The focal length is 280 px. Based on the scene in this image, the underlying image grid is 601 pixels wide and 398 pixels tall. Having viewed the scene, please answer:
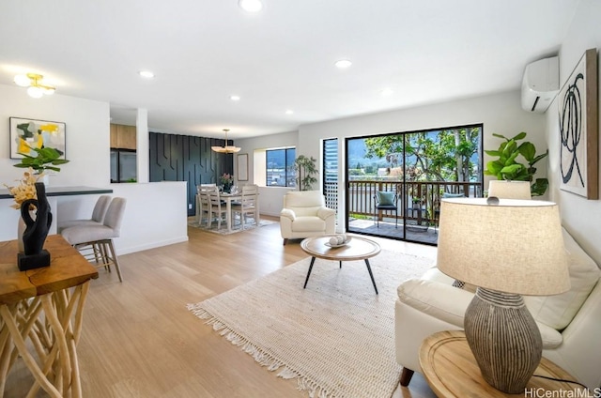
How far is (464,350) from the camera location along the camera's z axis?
110cm

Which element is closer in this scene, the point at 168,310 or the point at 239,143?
the point at 168,310

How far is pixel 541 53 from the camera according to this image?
8.54ft

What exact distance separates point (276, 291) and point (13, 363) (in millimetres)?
1871

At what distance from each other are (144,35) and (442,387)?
2859 mm

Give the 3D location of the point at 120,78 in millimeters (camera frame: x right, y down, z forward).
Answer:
(-2029, -1362, 3184)

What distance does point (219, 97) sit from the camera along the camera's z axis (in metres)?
4.02

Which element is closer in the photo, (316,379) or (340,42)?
(316,379)

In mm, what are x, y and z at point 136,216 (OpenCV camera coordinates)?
(-2532, 268, 4359)

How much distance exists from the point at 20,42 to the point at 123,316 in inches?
95.9

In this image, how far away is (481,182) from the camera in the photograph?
462cm

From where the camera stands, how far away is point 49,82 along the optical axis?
3301mm

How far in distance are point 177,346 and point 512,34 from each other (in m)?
3.47

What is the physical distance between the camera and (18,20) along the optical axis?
6.60 ft

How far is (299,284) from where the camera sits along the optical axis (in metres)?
3.02

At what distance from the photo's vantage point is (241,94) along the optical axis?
12.8 feet

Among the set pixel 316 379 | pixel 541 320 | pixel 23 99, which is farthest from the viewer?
pixel 23 99

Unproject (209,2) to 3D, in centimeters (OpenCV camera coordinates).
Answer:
(-58, -127, 182)

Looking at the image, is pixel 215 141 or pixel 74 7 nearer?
pixel 74 7

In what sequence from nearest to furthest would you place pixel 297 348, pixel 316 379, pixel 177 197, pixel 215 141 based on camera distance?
pixel 316 379 < pixel 297 348 < pixel 177 197 < pixel 215 141

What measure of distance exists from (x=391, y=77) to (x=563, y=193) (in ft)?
6.49

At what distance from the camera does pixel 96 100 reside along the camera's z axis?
4098 millimetres

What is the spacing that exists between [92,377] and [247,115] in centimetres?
453
